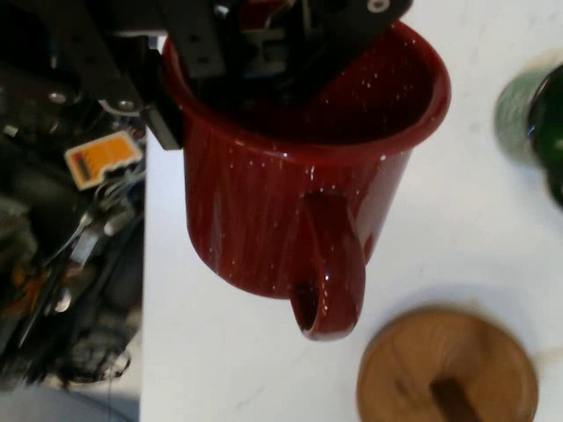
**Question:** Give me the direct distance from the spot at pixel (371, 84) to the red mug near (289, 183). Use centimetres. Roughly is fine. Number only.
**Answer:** 7

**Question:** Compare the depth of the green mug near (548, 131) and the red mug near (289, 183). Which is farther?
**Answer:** green mug

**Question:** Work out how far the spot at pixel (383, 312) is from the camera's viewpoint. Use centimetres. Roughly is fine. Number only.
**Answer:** 45

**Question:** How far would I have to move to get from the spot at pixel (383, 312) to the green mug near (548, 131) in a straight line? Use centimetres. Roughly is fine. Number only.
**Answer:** 19

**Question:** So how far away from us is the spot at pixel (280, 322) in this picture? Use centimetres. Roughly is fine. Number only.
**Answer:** 45

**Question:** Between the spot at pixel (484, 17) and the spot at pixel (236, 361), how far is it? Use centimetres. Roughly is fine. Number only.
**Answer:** 34

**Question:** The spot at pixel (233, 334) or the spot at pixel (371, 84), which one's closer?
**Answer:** spot at pixel (371, 84)

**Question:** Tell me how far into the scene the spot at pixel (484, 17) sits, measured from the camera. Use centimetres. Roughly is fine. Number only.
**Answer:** 40

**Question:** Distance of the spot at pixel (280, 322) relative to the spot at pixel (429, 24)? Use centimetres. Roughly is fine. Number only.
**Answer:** 26

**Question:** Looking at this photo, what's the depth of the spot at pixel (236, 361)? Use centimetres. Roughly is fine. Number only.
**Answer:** 46

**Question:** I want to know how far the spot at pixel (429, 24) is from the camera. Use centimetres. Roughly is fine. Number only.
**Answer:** 40

